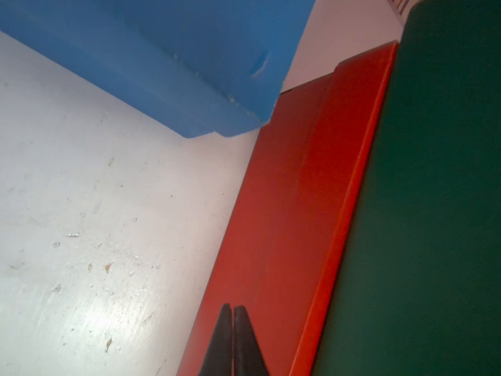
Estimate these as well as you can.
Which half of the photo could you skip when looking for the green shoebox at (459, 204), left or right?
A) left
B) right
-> A
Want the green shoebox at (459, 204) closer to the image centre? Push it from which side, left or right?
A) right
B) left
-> A
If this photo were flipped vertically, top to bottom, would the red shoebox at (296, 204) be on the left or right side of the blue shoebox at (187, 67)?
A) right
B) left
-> A
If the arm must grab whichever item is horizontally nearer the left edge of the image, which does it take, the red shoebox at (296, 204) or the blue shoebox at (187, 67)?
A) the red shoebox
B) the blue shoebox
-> B
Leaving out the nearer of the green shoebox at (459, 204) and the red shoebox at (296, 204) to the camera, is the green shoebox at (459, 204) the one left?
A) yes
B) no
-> B
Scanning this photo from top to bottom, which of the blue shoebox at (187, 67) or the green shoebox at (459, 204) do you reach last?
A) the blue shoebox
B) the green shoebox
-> B
